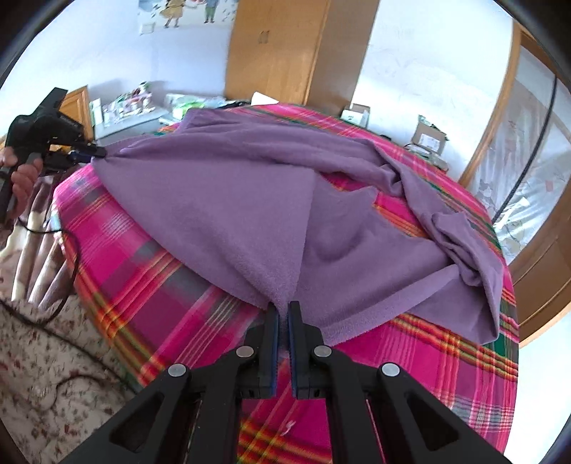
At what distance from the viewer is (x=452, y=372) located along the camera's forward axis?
0.135 metres

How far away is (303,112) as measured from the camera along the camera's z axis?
56.0cm

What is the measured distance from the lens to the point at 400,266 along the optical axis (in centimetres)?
18.8

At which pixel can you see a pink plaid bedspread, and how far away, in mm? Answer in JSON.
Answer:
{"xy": [149, 271], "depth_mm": 161}

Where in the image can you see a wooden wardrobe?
(296, 49)

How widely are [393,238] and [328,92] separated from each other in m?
1.295

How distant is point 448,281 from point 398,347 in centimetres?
10.2

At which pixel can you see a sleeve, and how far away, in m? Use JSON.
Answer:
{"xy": [464, 246], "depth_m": 0.193}

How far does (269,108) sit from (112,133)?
77.6cm

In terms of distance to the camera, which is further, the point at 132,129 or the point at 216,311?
the point at 132,129

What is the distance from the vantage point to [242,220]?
7.40 inches

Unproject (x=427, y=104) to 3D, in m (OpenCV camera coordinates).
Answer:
(0.914, -0.923, 0.927)

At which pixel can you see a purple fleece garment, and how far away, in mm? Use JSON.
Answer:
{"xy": [249, 200], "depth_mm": 210}

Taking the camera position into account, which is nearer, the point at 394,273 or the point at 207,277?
the point at 207,277

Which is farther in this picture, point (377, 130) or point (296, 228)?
point (377, 130)

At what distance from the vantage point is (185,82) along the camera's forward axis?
1098 mm

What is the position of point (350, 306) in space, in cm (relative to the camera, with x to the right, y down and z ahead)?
(5.1, 4.2, 15.8)

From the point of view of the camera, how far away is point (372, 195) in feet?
0.806

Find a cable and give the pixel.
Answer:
[75, 275]

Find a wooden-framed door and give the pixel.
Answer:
(528, 178)

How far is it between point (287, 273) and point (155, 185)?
18.3 cm

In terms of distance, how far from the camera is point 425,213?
0.825ft

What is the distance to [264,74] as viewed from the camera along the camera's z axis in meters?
1.044
